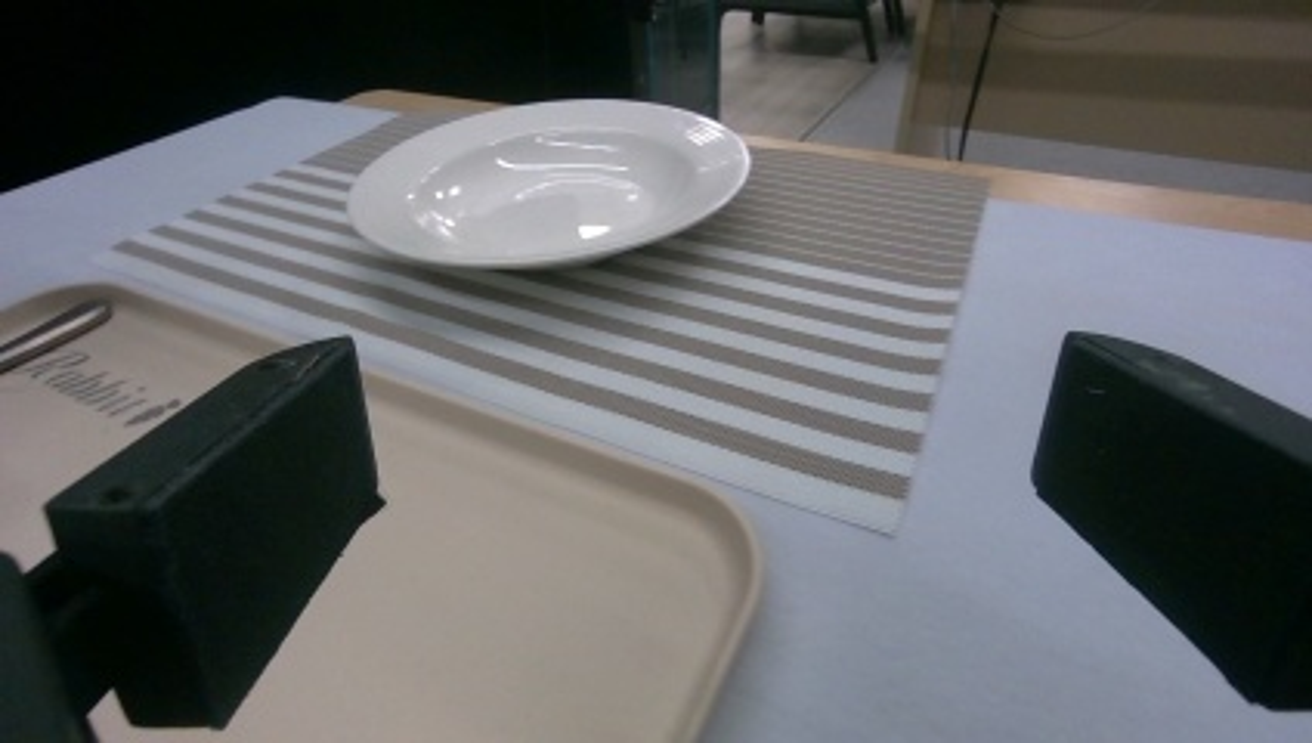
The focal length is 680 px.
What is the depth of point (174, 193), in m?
0.455
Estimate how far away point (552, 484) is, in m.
0.230
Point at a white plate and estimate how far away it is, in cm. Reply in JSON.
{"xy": [543, 184], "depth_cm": 41.4}
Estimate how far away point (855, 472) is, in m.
0.232
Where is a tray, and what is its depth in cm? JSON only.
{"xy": [530, 611], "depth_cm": 19.4}
